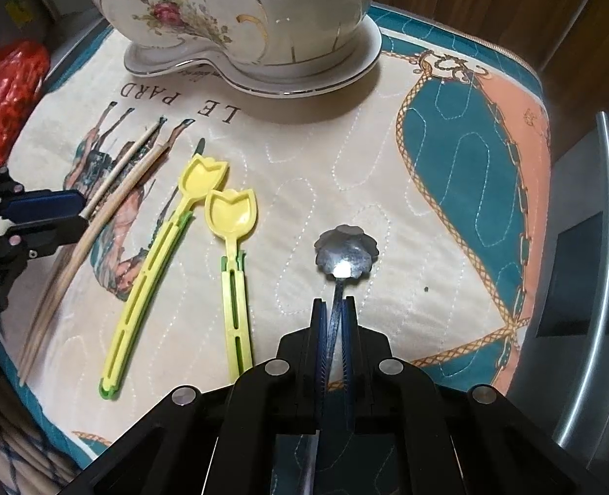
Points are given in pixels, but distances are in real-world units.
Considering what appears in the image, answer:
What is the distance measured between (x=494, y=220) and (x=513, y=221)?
13 millimetres

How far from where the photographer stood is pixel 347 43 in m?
0.133

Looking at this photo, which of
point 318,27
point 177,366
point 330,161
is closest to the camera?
point 318,27

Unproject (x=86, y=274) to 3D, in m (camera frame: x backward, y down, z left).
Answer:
(-0.141, 0.017, 0.127)

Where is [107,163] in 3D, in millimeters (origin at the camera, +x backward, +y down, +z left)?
(-161, -52, 130)

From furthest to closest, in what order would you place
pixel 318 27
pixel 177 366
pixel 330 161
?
pixel 330 161 > pixel 177 366 > pixel 318 27

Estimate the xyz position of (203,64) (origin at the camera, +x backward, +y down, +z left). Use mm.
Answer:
(-177, -127, 75)

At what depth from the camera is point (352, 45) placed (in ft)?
0.451

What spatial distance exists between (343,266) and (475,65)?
0.559 feet

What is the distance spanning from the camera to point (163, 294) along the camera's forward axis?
5.38 inches

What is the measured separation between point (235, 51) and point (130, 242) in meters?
0.113

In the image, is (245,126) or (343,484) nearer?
(343,484)

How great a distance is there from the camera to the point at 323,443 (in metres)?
0.113

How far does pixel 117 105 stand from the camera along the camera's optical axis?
0.574 ft

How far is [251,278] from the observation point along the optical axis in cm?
13.5

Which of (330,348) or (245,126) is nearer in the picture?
(330,348)

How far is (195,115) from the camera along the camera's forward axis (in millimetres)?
163

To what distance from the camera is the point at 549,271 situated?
0.396 meters

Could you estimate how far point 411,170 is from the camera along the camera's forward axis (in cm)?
14.2

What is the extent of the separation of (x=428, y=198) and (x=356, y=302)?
0.061m

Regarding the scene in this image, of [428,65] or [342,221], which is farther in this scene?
[428,65]

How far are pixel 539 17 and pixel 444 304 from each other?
100.0 cm

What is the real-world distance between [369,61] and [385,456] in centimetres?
19.6
